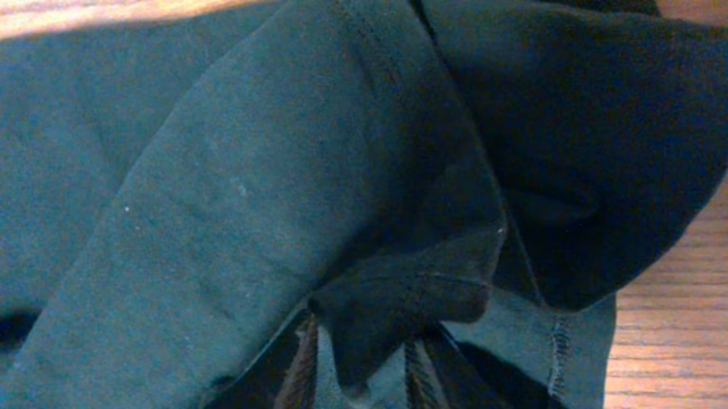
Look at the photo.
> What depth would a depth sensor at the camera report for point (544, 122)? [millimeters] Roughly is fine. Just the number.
106
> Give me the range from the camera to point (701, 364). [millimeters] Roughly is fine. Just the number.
109
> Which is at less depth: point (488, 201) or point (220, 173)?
point (488, 201)
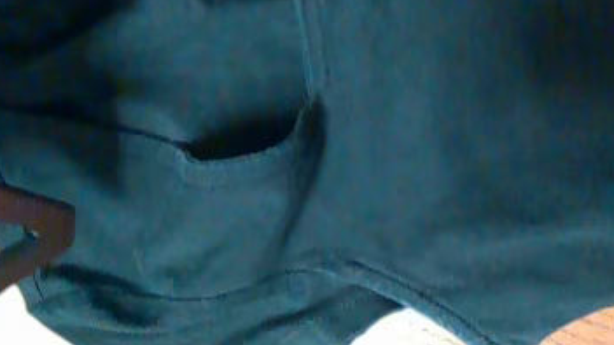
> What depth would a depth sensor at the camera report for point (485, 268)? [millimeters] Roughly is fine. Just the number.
182
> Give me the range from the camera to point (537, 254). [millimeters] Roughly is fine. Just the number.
178
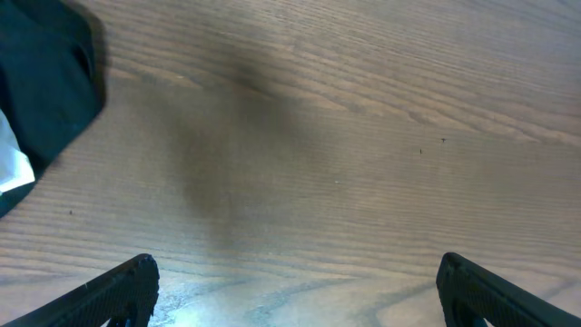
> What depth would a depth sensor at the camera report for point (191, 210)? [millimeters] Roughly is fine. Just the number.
274
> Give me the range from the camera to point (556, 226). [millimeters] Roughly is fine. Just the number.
381
